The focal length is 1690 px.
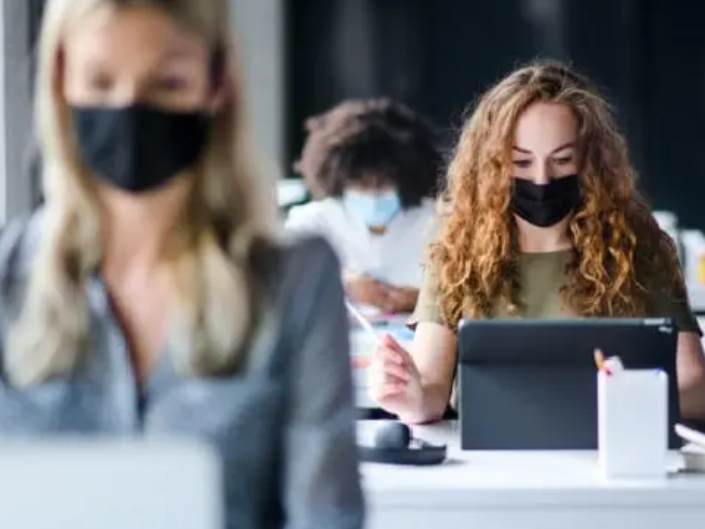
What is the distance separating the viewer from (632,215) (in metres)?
3.19

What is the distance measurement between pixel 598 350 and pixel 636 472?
0.21 meters

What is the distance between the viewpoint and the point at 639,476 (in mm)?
2500

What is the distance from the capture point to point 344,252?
511cm

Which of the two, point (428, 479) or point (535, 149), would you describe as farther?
point (535, 149)

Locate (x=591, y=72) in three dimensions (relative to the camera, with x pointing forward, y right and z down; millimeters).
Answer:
(8710, 1230, -988)

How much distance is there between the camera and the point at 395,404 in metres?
3.04

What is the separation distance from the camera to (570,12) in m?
8.70

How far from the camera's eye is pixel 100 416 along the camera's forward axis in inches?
58.8

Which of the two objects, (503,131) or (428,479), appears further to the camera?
(503,131)

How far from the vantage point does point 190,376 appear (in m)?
1.48

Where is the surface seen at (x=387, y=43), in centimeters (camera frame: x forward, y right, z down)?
(877, 18, -114)

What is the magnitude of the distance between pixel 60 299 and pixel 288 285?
0.66 ft

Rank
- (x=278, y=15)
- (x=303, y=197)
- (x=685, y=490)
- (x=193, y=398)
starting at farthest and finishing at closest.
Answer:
(x=278, y=15)
(x=303, y=197)
(x=685, y=490)
(x=193, y=398)

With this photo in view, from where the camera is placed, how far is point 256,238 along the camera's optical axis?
1.52 metres

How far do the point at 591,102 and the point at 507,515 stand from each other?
1034 mm

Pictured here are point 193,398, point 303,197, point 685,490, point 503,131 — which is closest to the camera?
point 193,398

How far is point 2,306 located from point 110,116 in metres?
0.20

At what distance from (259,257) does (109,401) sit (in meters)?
0.18

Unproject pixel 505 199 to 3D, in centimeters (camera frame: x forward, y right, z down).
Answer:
(314, 29, -12)

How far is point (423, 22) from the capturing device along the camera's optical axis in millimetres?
8788

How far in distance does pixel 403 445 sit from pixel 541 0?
6.32 meters
